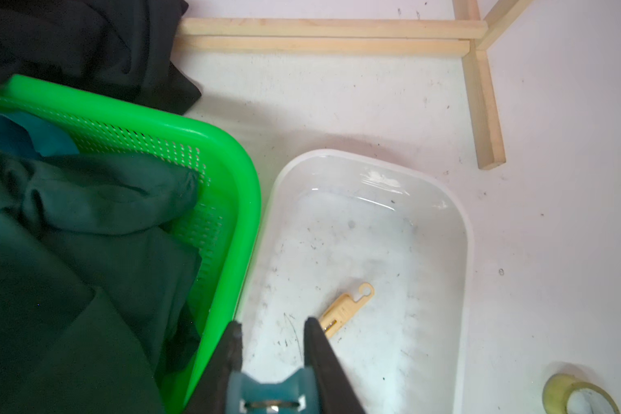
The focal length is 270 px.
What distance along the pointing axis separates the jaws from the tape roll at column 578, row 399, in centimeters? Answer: about 6.6 centimeters
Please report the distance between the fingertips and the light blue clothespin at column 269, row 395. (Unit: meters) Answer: about 0.028 meters
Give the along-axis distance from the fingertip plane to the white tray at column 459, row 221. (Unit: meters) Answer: about 0.128 meters
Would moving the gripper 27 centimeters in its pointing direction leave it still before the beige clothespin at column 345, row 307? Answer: no
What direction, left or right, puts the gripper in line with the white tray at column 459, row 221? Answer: right
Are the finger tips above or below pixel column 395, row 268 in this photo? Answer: below
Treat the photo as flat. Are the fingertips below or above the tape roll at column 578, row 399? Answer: above
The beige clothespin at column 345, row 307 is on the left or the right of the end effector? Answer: right
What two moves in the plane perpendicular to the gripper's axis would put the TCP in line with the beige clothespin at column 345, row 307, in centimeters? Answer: 6.5 centimeters right, 12.9 centimeters down
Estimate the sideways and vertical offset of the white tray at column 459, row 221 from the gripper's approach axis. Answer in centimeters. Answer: 15.3 centimeters right, 4.5 centimeters down
